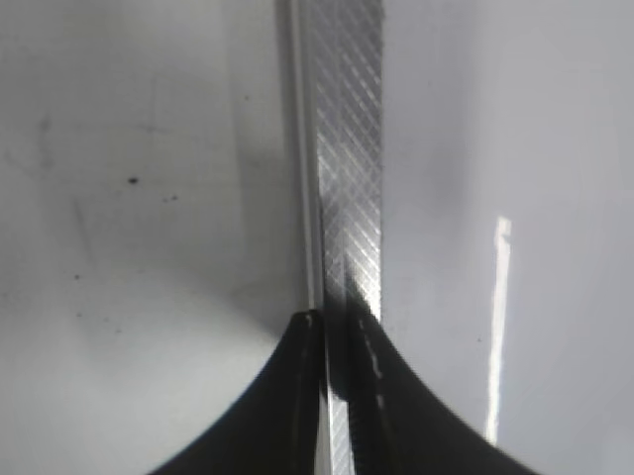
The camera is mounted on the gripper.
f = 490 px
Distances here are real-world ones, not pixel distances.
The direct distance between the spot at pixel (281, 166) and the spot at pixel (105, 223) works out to 4.3 centimeters.
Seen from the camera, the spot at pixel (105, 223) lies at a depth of 11.3 centimeters.
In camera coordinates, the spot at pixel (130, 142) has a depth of 10.8 centimeters.
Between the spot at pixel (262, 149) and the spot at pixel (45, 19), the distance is 4.9 centimeters.
